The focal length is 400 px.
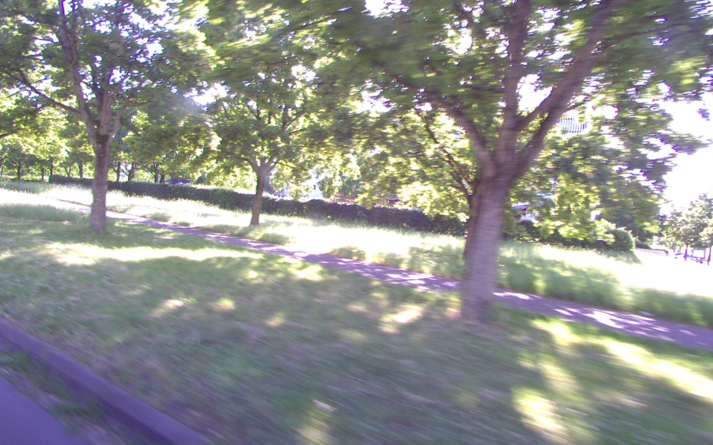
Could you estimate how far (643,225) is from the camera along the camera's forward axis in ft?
42.6

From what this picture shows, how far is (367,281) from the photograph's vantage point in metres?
8.36

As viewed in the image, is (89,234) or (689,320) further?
(89,234)

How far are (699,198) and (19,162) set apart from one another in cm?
9097

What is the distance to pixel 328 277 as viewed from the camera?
8.28 m

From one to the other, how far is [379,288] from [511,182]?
299 cm

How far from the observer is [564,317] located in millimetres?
6973

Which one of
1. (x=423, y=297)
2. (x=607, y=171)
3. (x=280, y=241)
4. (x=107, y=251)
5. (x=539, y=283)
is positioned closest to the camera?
(x=423, y=297)

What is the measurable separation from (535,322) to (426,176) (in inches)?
270

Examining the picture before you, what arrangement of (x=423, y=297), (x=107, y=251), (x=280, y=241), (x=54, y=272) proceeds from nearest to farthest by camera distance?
(x=54, y=272) < (x=423, y=297) < (x=107, y=251) < (x=280, y=241)

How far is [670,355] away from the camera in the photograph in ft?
16.4

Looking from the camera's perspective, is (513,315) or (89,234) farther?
(89,234)

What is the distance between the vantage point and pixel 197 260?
840cm

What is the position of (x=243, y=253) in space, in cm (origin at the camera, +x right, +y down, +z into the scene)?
(-292, 78, 1049)

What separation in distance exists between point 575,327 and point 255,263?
6.25 m

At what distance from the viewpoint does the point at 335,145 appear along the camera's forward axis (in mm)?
11941

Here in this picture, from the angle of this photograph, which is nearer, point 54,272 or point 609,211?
point 54,272

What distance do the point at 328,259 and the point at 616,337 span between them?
7738 mm

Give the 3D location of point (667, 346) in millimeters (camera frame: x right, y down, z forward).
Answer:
(4337, 1666, 5534)

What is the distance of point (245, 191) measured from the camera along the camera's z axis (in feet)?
151

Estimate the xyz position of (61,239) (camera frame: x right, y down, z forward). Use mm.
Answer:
(-6614, 372, 9132)

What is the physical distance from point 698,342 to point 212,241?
39.0ft

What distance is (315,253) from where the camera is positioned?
44.1 ft
